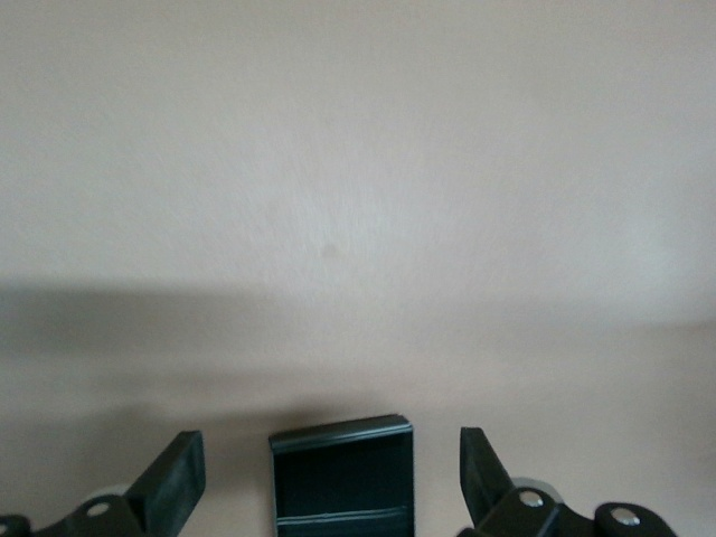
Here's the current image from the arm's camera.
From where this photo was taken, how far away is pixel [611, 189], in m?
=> 0.28m.
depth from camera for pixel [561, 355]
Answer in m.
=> 0.27m.
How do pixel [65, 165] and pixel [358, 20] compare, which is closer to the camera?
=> Pixel [65, 165].
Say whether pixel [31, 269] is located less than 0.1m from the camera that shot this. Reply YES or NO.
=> NO.
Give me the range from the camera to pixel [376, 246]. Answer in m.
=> 0.23m.
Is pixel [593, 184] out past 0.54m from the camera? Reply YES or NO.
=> NO.
